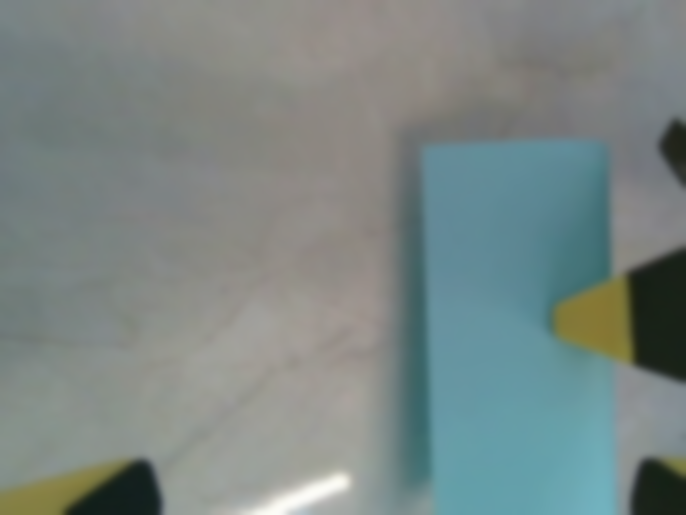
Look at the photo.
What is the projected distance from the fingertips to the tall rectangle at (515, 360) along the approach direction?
114 mm

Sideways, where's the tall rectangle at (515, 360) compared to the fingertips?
right 55 mm

